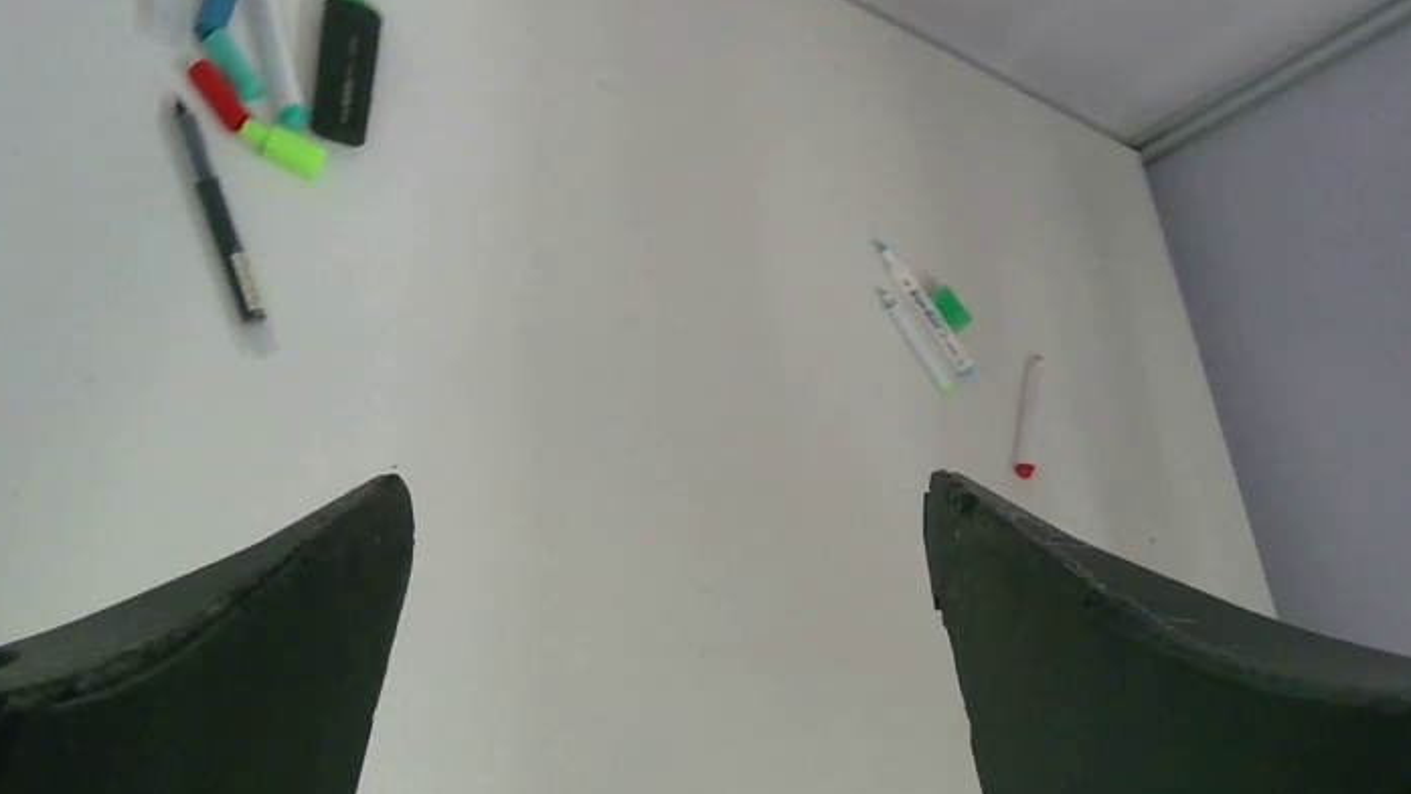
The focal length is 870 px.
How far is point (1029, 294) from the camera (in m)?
0.697
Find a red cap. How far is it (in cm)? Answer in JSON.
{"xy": [209, 80], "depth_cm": 37.2}
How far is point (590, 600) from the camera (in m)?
0.399
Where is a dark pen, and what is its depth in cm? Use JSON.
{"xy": [239, 272], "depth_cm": 35.3}
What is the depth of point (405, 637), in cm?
34.9
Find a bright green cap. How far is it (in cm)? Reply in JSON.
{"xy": [954, 312], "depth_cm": 61.4}
